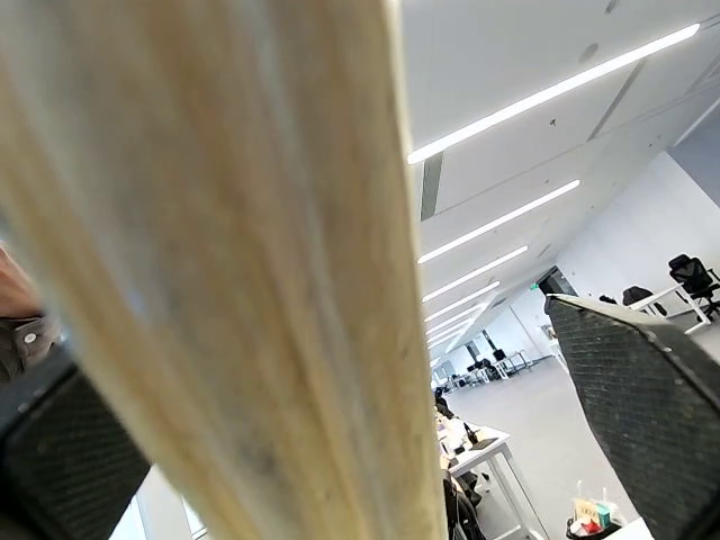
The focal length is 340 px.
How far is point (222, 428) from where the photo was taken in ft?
0.175

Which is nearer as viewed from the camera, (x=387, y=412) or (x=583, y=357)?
(x=387, y=412)

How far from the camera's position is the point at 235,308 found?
0.047m

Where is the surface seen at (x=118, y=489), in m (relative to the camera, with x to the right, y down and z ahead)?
(-0.047, 0.038, 0.063)

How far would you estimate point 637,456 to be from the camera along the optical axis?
6.1 centimetres

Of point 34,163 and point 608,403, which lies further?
point 608,403

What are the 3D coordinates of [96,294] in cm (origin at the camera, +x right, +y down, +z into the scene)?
(-3.6, 0.1, 4.5)

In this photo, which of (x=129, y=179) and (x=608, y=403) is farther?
(x=608, y=403)

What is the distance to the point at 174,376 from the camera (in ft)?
0.162

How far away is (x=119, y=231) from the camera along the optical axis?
43mm

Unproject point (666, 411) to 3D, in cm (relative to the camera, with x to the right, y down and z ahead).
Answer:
(4.7, 2.0, 5.4)

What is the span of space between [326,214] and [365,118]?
13mm

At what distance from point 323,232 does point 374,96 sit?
18 millimetres

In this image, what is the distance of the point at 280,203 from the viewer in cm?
4.3

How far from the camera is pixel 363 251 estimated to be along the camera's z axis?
0.154 feet

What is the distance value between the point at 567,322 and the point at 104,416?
0.100m

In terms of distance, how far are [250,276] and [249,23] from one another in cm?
3.0

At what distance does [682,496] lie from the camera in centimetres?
5.1

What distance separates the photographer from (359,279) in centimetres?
4.8

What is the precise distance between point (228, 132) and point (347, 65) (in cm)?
1.6

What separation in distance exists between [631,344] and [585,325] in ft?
0.050
